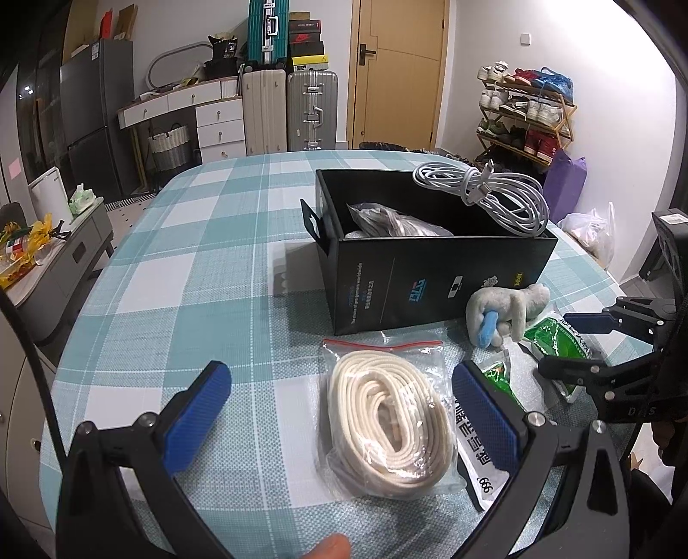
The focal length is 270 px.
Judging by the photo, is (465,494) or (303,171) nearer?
(465,494)

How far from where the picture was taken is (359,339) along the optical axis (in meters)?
0.170

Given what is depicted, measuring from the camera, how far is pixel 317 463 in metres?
0.110

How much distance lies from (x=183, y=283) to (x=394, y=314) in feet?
0.576

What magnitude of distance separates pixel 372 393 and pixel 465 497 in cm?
8.0

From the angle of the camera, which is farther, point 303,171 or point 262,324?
point 303,171

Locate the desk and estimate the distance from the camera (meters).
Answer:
(181, 241), 0.249 meters

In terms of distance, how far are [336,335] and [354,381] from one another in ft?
0.158

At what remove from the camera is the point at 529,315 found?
6.64 inches

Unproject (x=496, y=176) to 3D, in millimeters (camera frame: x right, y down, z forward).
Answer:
(113, -81, 158)

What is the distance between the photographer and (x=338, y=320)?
16.1 cm

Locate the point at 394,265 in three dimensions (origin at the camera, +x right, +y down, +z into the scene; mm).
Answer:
(28, -11, 139)

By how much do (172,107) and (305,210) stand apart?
190.9 cm

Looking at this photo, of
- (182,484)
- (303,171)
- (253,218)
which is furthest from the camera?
(303,171)

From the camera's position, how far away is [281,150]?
1.641 metres

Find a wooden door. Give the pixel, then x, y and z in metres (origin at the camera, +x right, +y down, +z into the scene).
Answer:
(398,73), at (0.487, -1.830, 1.689)

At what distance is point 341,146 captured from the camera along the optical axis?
1944mm

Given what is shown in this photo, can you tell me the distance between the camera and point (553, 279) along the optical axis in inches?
9.21

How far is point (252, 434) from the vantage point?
0.389 ft
